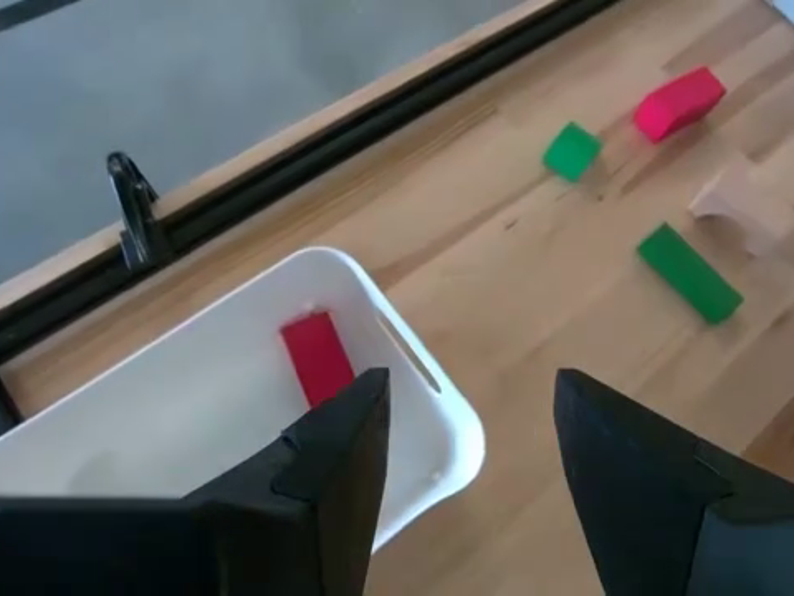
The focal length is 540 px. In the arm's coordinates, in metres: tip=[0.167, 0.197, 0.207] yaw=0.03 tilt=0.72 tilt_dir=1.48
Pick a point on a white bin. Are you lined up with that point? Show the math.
White bin: at (197, 413)
Spot straight below the gripper: (412, 471)
Error right in the picture ≈ -0.127 m
Error up in the picture ≈ 0.032 m
Picture right, in the arm's axes = (cos(yaw), sin(yaw)) = (cos(0.03), sin(0.03)) = (1.000, 0.030)
Picture up, in the arm's axes = (-sin(yaw), cos(yaw)) = (-0.030, 1.000)
Move = error right × picture right + error up × picture up = -0.127 × (1.000, 0.030) + 0.032 × (-0.030, 1.000) = (-0.128, 0.028) m
Target = tip + move = (0.167, 0.197) + (-0.128, 0.028) = (0.039, 0.225) m
Distance to move = √((-0.128)² + 0.028²) = 0.131 m
Lined up (within 0.02 m)? 0.131 ≥ 0.02, so no
